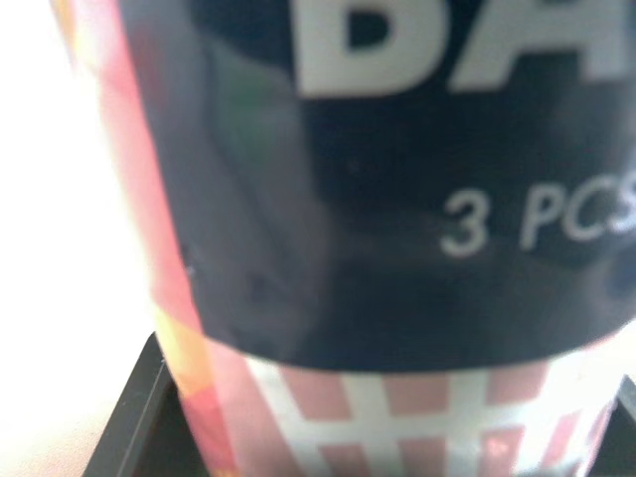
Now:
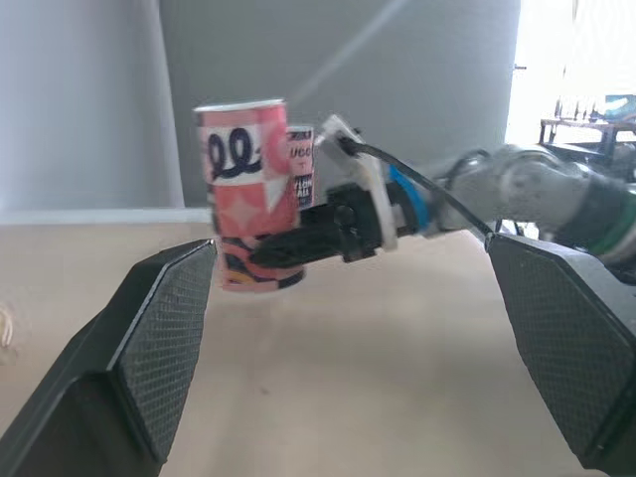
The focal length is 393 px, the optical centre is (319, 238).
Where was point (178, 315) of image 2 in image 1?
on the gripper
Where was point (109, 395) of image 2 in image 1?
on the gripper
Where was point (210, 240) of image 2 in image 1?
moved
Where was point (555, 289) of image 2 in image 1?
on the gripper
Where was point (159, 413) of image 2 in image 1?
on the gripper
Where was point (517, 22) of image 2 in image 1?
out of view
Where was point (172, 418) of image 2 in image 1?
on the gripper
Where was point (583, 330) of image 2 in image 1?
on the gripper
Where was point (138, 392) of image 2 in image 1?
on the gripper
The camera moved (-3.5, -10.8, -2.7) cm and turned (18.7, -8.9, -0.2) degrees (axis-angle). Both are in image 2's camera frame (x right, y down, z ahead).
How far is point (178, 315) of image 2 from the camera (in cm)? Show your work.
In image 1: it moves with the camera, so can't triangulate
Depth by eye ≈ 7.6 cm
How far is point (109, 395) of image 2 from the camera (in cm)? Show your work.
In image 1: it moves with the camera, so can't triangulate
Depth by eye ≈ 5.8 cm
